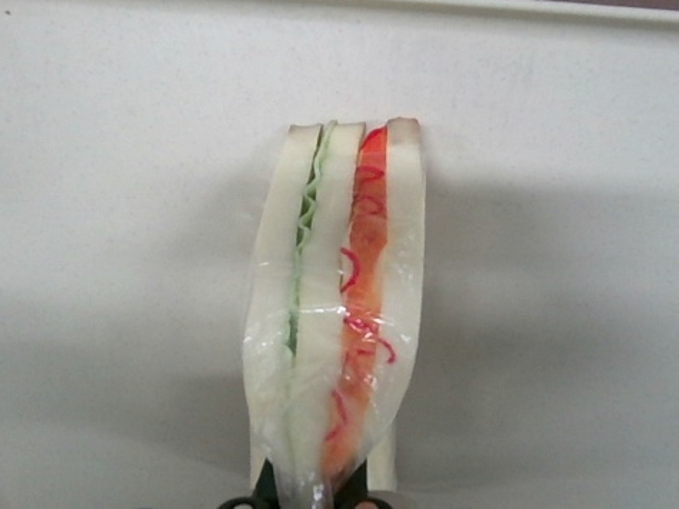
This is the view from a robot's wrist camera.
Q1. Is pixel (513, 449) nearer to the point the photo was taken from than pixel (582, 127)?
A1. Nope.

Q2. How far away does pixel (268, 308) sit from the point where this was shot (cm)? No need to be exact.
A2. Roughly 15cm.

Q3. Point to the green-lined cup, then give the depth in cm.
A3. This photo doesn't show any green-lined cup.

